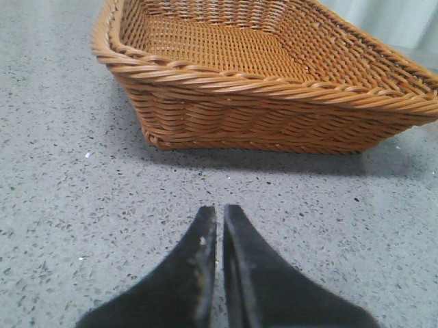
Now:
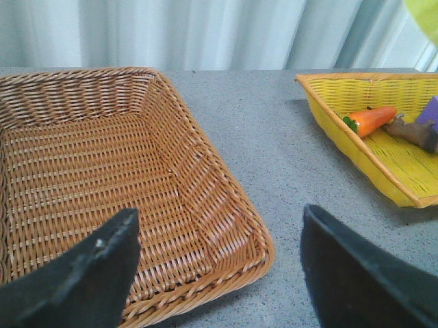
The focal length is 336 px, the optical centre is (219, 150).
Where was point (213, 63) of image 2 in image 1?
hidden
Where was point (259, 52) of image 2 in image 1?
[388, 29]
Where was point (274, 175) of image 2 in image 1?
hidden
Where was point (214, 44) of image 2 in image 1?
[344, 9]
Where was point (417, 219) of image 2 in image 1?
out of view
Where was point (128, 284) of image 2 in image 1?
on the gripper
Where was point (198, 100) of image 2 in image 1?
hidden
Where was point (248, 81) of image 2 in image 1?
hidden
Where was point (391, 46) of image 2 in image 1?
out of view
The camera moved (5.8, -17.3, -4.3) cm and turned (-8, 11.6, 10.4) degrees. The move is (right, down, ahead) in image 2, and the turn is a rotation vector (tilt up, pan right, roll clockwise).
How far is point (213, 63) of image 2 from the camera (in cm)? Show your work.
Same point in image 1: hidden, so can't triangulate
Depth by eye: about 70.2 cm
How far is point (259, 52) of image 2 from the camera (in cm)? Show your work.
Same point in image 1: (388, 29)
Lens distortion: small
Without the rotation = (388, 29) rotated by (8, -11.6, -10.4) degrees = (290, -39)
Shift in y = -39 - 52 = -91 px
Pixels from centre = -39 - 150 = -189 px
Depth = (focal length * move down - pixels from centre * move ahead) / shift = (336 * (-17.3) - (-189) * (-4.3)) / (-91) = (-5812.8 - 812.7) / (-91) = -6625.5 / (-91) = 72.8 cm
